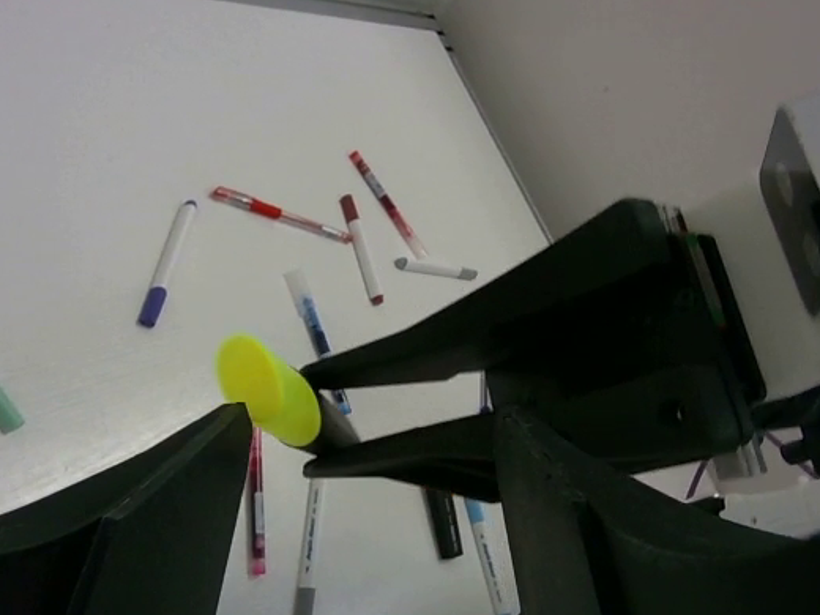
The blue pen seen at [298, 287], left or right of the fingertips, and how much? Give it in centimeters. Return JSON. Count right as positive.

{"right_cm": -7.8}

The chunky yellow highlighter seen at [253, 377], left or right of the fingertips, and how much? Give it in centimeters. Return JSON. Use signs: + is right.

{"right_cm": -2.9}

what's the forward distance to the blue pen seen at [298, 287] from the fingertips along the gripper's axis
Give it in centimeters. Return JSON.

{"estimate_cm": 32.1}

